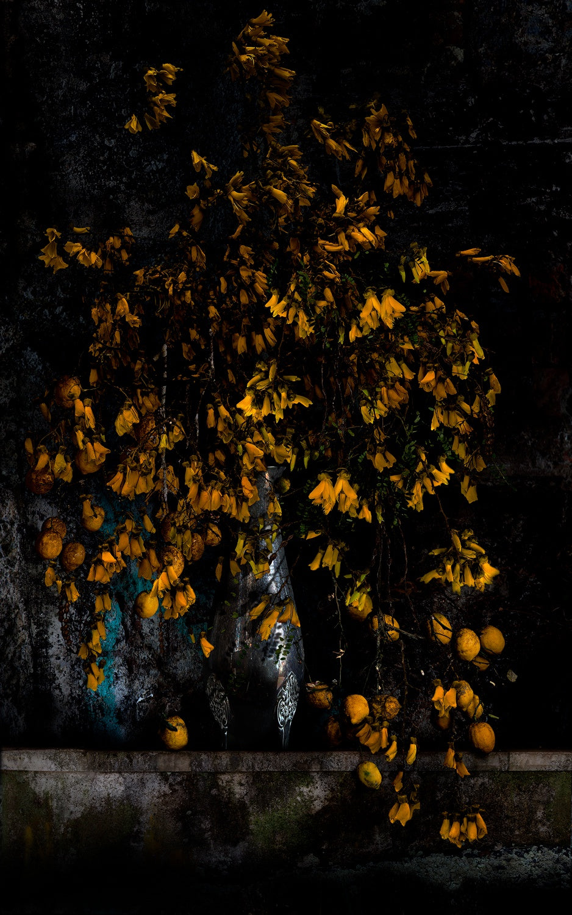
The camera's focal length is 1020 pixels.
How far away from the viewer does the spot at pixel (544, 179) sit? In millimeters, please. 1727 millimeters.
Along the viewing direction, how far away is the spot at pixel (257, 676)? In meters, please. 1.525 meters.
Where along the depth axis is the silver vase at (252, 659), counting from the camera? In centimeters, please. 153.0 centimeters.
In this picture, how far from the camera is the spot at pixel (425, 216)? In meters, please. 1.746 meters.
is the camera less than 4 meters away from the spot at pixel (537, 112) Yes.
